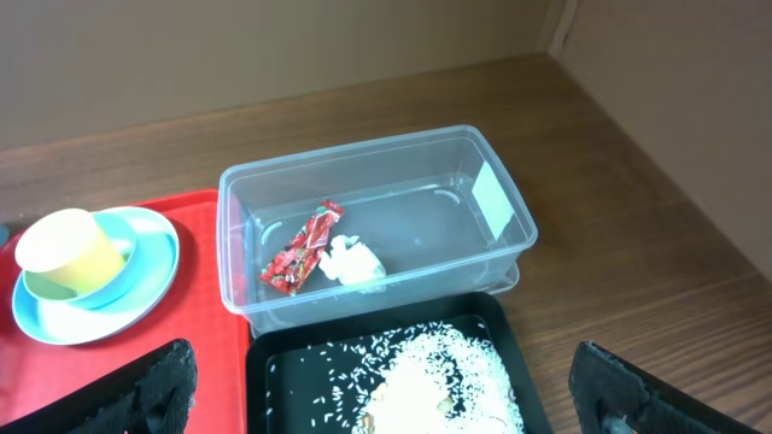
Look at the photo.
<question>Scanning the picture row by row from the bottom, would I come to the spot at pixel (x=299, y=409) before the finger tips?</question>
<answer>Yes</answer>
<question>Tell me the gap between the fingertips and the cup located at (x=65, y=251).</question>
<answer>Approximately 44.1 centimeters</answer>
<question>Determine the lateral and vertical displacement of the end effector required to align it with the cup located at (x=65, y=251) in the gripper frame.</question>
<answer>Left: 32.5 centimeters and down: 12.6 centimeters</answer>
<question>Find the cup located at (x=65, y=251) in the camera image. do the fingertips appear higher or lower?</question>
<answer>Lower</answer>
